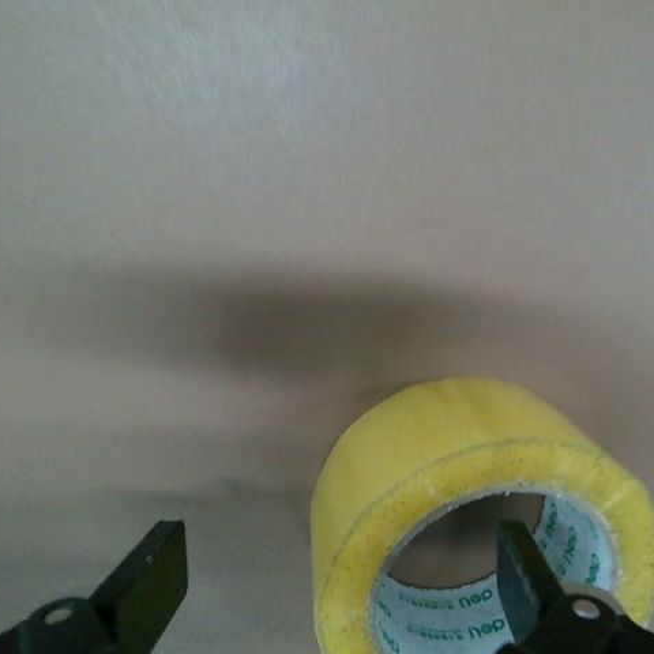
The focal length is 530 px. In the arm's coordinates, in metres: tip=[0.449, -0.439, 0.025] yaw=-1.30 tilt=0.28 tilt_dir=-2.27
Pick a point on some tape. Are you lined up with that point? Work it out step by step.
Tape: pixel (461, 477)
Spot straight below the gripper: (343, 532)
Error right in the picture: about 0.029 m
Error up in the picture: about 0.032 m
Picture right, in the arm's axes = (cos(yaw), sin(yaw)) = (cos(-1.30), sin(-1.30)) = (0.267, -0.964)
Picture up, in the arm's axes = (-sin(yaw), cos(yaw)) = (0.964, 0.267)
Move = error right * picture right + error up * picture up = 0.029 * (0.267, -0.964) + 0.032 * (0.964, 0.267) = (0.039, -0.019) m
Goal = tip + move = (0.449, -0.439) + (0.039, -0.019) = (0.488, -0.458) m
Length of the move = sqrt(0.039^2 + (-0.019)^2) = 0.043 m
Lined up (within 0.02 m)? 0.043 >= 0.02, so no
